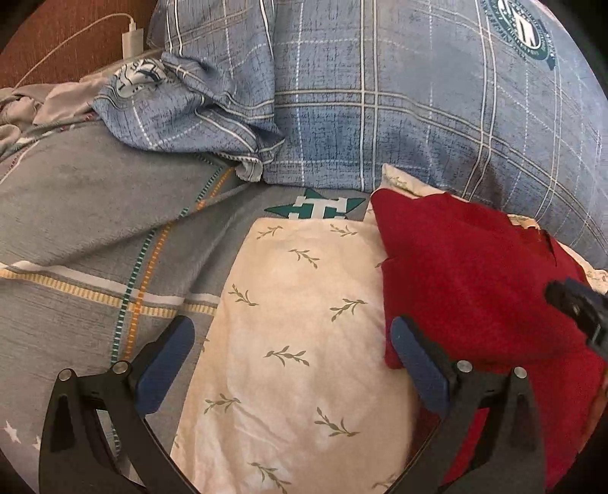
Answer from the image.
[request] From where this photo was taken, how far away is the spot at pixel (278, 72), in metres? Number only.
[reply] 0.204
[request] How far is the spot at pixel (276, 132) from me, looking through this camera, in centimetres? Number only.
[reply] 23.1
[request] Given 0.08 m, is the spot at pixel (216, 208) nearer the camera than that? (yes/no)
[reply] No
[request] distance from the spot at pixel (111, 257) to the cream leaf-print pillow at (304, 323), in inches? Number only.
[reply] 5.3
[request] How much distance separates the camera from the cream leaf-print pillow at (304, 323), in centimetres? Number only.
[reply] 13.9
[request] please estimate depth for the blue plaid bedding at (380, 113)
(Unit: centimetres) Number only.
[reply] 20.0
